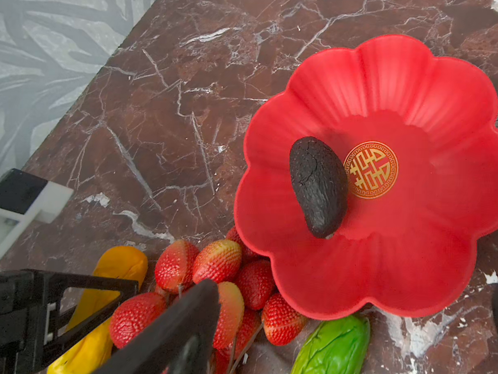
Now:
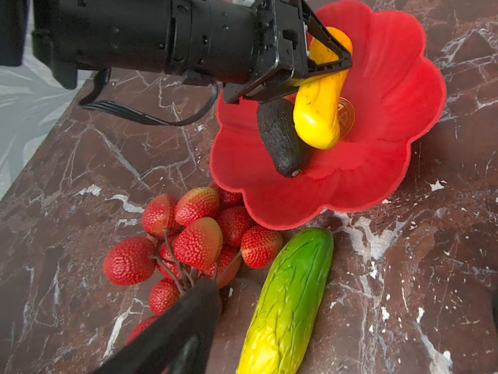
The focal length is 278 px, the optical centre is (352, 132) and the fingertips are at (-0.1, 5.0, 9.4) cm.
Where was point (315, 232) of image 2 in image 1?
[351, 322]
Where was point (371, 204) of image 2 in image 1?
[425, 309]
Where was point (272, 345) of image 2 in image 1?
out of view
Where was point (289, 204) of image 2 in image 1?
[323, 282]
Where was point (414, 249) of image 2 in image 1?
[463, 354]
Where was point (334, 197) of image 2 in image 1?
[379, 288]
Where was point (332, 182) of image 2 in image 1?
[375, 265]
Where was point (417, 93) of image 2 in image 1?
[485, 171]
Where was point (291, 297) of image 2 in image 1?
out of view
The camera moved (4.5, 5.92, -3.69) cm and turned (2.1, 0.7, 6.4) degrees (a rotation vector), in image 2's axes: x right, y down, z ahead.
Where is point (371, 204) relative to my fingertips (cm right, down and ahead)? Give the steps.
Same point in image 1: (425, 309)
Lens distortion: small
Corrected for the turn = (425, 309) rotated by (-2.1, -0.7, -6.4) degrees = (443, 314)
Parallax in y = 314 - 204 = 110 px
Pixels from centre = 314 - 132 = 182 px
Depth = (focal length * move down - pixels from centre * move ahead) / parallax = (278 * 5.92 - 182 * (-3.69)) / 110 = (1645.76 - (-671.58)) / 110 = 2317.34 / 110 = 21.1 cm
Right of the camera: about 1.4 cm
Down from the camera: about 5.1 cm
From the fingertips = (right, down, depth) - fingertips = (1.4, 5.1, 21.1) - (-0.1, 5.0, 9.4) = (1.5, 0.1, 11.7) cm
Would the fingertips close on that exact spot? no
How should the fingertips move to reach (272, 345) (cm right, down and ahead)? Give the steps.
Same point in image 1: out of view, so can't triangulate
Depth: about 20.3 cm
Right of the camera: about -5.8 cm
Down from the camera: about 14.5 cm
From the fingertips = (right, down, depth) - fingertips = (-5.8, 14.5, 20.3) - (-0.1, 5.0, 9.4) = (-5.7, 9.5, 10.9) cm
Would the fingertips close on that exact spot? no
